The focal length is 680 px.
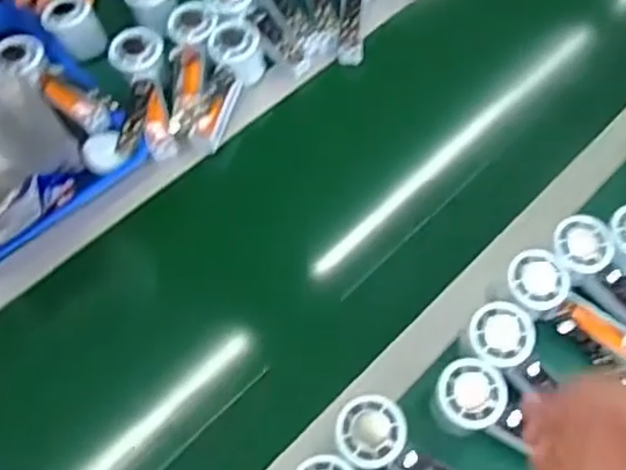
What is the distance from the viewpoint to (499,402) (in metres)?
0.570

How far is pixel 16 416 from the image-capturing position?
0.883 meters

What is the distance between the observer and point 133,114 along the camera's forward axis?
0.760 m

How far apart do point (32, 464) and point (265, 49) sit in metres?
0.661

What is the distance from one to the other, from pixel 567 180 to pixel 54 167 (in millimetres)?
538

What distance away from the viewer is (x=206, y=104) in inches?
30.07

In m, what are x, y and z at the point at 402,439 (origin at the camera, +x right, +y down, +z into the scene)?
(0.075, 0.167, 0.561)

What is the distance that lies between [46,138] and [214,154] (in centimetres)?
16.8

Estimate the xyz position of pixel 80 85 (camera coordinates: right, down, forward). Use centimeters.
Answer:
(-25.7, -17.0, 78.7)

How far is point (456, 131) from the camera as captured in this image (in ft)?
3.991

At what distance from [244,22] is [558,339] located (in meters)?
0.497

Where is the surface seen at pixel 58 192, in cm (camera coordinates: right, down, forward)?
(-25.0, -4.4, 70.5)

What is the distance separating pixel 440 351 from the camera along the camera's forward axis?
0.635 m

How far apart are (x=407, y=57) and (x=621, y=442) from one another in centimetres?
83.3

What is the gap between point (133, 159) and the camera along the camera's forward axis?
2.449 feet

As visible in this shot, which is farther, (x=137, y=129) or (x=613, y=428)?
(x=137, y=129)

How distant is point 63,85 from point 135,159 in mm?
130

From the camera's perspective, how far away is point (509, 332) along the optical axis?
592 millimetres

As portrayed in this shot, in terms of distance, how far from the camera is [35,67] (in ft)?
2.526
